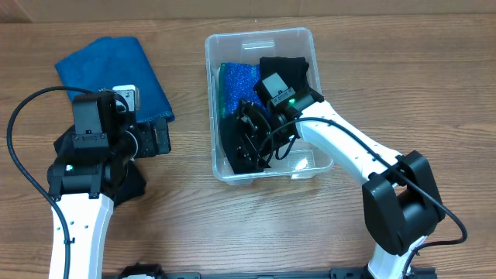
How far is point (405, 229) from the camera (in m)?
0.472
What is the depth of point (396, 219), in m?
0.462
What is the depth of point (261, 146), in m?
0.751
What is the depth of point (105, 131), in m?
0.510
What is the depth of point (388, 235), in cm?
46.9
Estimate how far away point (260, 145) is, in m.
0.750
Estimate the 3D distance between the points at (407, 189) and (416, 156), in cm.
7.3
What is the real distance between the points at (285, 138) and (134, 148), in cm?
29.6
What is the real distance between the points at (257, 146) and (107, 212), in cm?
35.5
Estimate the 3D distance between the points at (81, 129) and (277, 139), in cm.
37.1
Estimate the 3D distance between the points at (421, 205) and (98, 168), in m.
0.435
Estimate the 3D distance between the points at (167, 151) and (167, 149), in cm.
0.5
